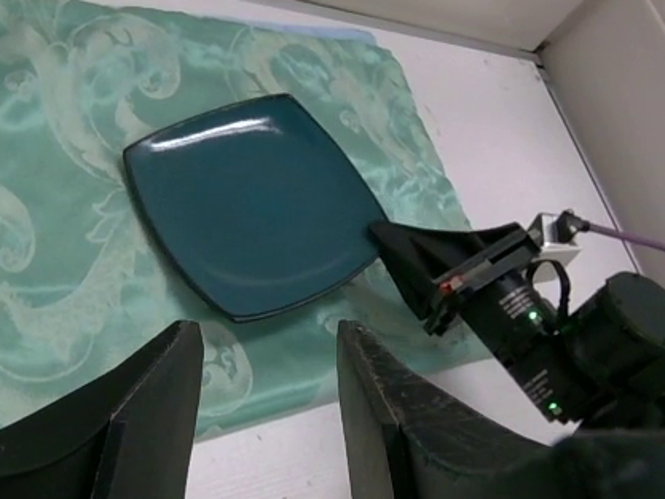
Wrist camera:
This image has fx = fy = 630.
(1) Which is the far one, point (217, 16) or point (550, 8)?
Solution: point (550, 8)
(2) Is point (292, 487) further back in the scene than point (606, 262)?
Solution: no
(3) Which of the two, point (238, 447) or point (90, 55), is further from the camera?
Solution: point (90, 55)
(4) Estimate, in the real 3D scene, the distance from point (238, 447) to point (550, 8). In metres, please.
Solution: 0.782 m
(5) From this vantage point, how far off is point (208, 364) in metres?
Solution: 0.438 m
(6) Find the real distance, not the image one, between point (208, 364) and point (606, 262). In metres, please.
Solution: 0.554 m
